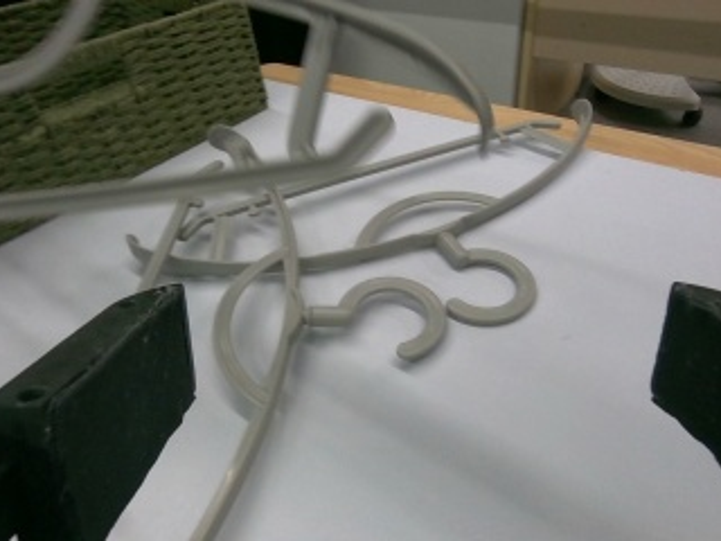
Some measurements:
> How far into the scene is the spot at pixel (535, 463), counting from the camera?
about 220 mm
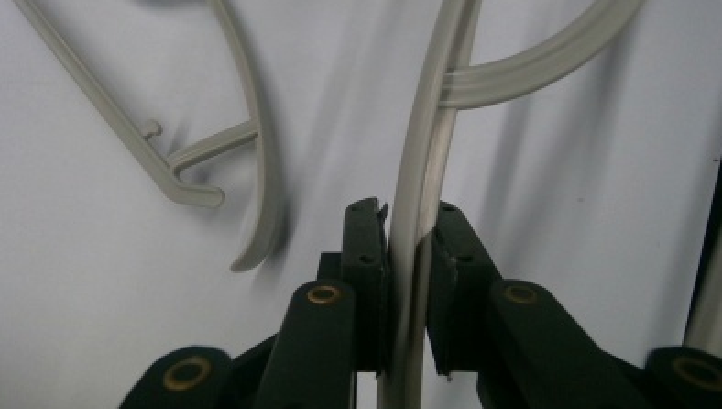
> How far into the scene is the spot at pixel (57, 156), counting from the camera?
about 237 mm
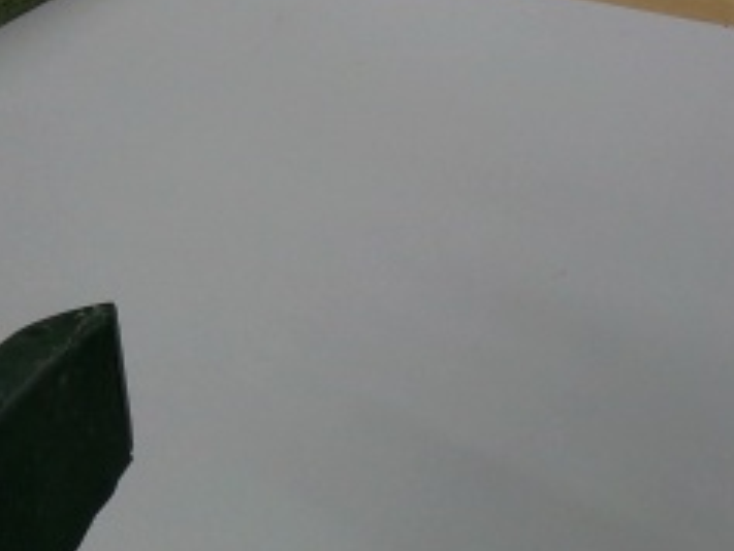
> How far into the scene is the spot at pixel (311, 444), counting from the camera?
about 221 mm
